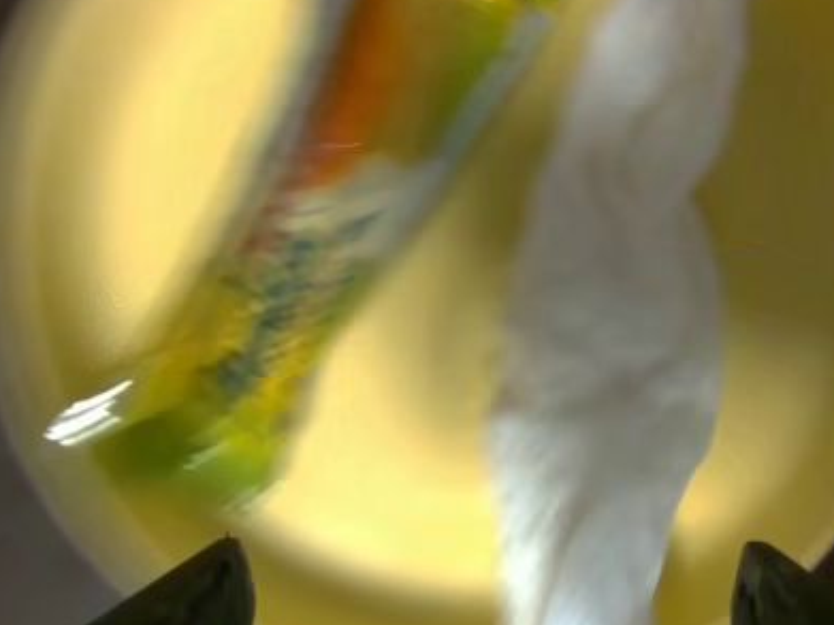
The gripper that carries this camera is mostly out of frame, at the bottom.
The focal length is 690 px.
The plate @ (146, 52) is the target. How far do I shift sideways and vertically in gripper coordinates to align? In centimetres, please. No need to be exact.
7 cm left; 7 cm up.
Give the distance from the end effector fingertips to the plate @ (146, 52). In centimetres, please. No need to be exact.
Approximately 13 cm.
